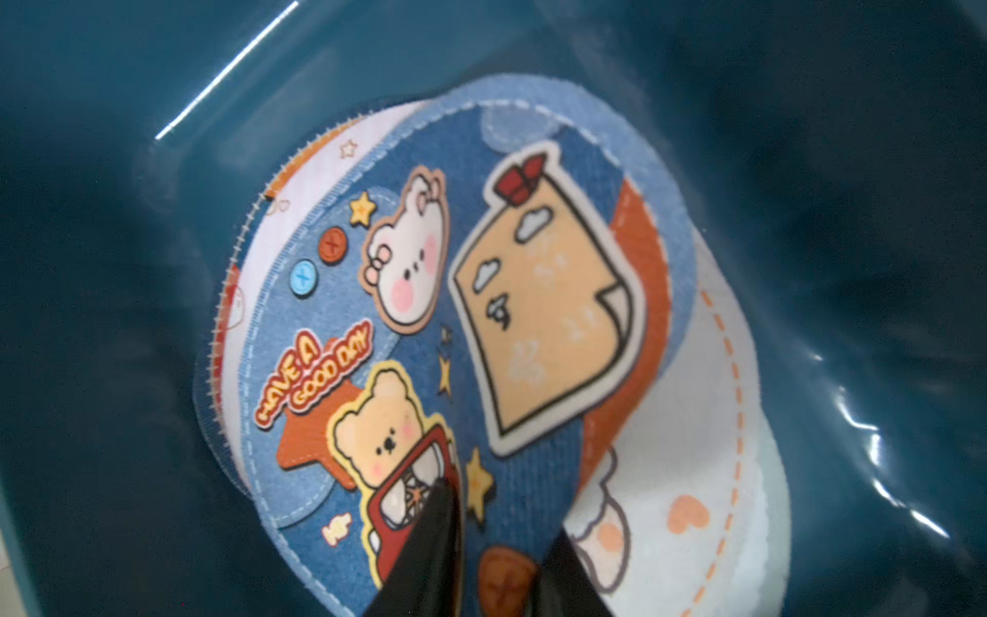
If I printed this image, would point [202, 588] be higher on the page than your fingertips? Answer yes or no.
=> No
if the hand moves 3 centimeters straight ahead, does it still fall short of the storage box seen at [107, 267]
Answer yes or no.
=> Yes
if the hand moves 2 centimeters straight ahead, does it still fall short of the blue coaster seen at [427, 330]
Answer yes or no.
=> Yes
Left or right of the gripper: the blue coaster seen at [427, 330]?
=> Left
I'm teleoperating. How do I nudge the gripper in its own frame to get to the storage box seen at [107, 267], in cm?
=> Left: 16.2 centimeters, up: 3.6 centimeters, forward: 7.4 centimeters
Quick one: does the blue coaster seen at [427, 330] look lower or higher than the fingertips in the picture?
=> Higher
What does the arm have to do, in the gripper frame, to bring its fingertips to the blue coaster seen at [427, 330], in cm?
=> Left: 2.0 centimeters, up: 3.1 centimeters, forward: 3.4 centimeters
